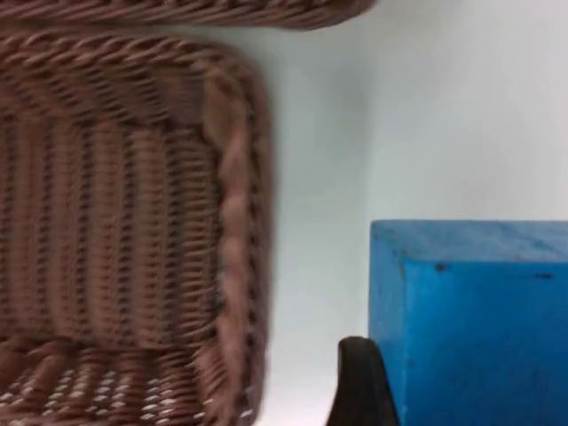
> How long would a straight line from the blue cube at column 475, row 319 to the surface at column 372, row 148 be?
roughly 221 millimetres
> Of the surface at column 185, row 145 and the blue cube at column 475, row 319, which has the smaller depth?
the blue cube at column 475, row 319
> Tell me the distance from the viewpoint to the surface at column 372, row 148.
roughly 301 millimetres
> Estimate the distance between the camera and the surface at column 361, row 238.
roughly 299 millimetres
> For this photo, is the surface at column 277, row 230 or the surface at column 138, row 407 closer to the camera?
the surface at column 138, row 407
> From this vantage point, how far off is the surface at column 141, row 79?
roughly 257 millimetres
